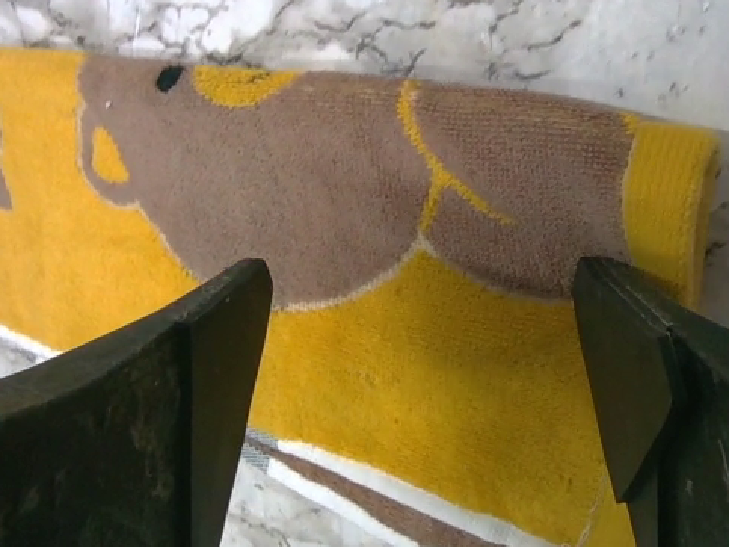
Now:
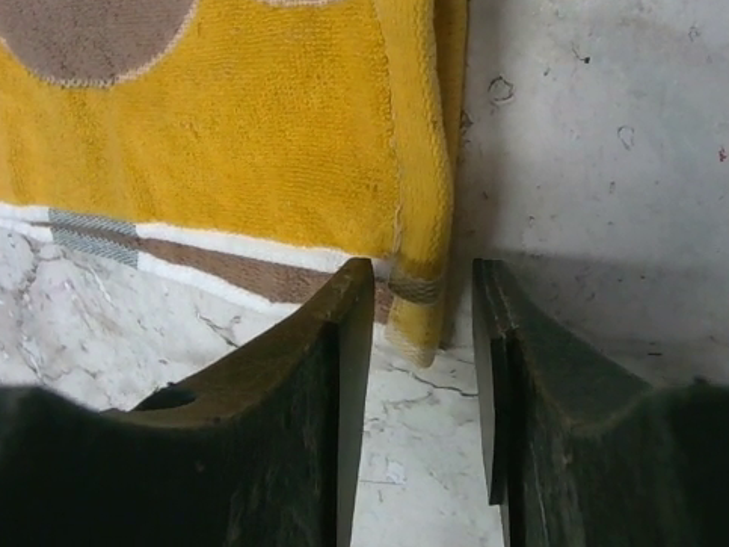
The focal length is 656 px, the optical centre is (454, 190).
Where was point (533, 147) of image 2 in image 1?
out of view
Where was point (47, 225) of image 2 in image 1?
hidden
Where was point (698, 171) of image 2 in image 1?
out of view
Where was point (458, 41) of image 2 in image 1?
hidden
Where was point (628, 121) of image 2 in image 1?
out of view
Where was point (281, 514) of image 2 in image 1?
on the gripper
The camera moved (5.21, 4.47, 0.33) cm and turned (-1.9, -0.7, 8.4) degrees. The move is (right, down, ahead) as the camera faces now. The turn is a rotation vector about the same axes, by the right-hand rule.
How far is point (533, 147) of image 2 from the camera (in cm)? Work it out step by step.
Same point in image 1: out of view, so can't triangulate
Estimated depth ≈ 14.0 cm
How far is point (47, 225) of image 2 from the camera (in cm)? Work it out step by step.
Same point in image 1: hidden, so can't triangulate
Estimated depth ≈ 23.1 cm
